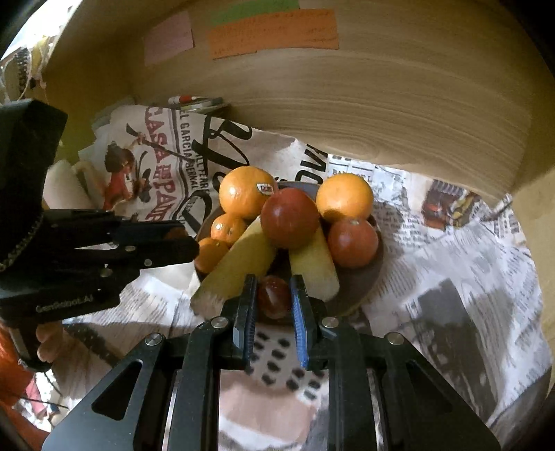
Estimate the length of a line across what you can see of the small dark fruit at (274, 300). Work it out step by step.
True size ≈ 2.5 cm
Edges: (274, 275), (274, 320)
Size in the image = 320 − 275 = 45 px
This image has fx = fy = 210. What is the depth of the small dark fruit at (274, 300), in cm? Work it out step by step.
Distance from the camera = focal length × true size ÷ size in the image = 210 × 2.5 ÷ 45 = 11.7 cm
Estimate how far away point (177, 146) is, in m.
0.263
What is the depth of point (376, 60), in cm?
18.2
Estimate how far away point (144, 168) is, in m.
0.304
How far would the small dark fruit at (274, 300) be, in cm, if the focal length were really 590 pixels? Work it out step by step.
Distance from the camera = focal length × true size ÷ size in the image = 590 × 2.5 ÷ 45 = 32.8 cm
